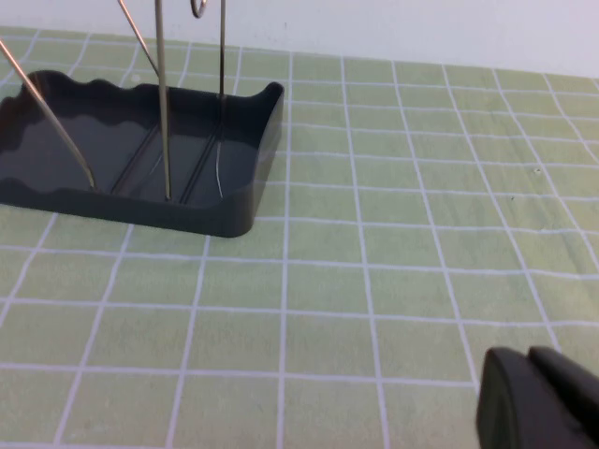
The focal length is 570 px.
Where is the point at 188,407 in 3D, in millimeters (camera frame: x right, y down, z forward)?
(-52, 81, 270)

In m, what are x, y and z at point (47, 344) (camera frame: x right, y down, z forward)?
(-0.126, 0.054, 0.289)

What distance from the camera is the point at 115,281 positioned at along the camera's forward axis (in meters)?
0.32

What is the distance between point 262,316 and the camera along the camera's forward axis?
0.31 m

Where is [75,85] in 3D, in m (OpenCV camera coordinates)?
(-0.175, -0.119, 0.450)

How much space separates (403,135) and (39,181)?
0.895ft

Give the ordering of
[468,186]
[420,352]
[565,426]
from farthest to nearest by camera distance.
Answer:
[468,186] → [420,352] → [565,426]

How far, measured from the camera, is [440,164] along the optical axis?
0.43 meters

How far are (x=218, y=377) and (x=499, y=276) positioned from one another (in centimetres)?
18.4

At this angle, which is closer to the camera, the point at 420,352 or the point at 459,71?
the point at 420,352

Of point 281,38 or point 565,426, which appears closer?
point 565,426

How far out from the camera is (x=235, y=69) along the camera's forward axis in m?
0.52

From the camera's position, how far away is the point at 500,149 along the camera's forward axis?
0.46 meters

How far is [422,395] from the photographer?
0.937 feet

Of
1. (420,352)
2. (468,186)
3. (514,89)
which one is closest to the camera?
(420,352)

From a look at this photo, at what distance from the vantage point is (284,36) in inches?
21.38

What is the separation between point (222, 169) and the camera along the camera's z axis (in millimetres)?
410

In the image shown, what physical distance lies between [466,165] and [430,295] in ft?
0.47

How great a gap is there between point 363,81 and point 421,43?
77mm

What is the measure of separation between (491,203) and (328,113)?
0.504 feet

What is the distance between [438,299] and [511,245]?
77mm

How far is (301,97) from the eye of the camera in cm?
49.0

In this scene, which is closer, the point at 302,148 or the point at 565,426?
the point at 565,426
